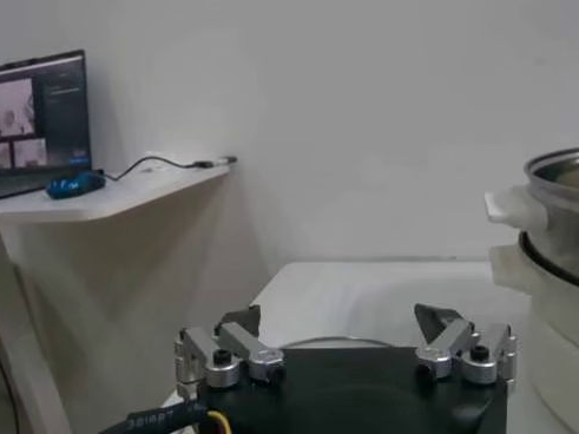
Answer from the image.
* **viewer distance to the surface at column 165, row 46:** 781 millimeters.
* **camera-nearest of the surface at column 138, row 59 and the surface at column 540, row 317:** The surface at column 540, row 317.
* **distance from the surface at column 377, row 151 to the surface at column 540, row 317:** 418 millimeters.
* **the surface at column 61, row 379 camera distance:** 1203 millimeters.
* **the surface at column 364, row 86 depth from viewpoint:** 663 millimeters.
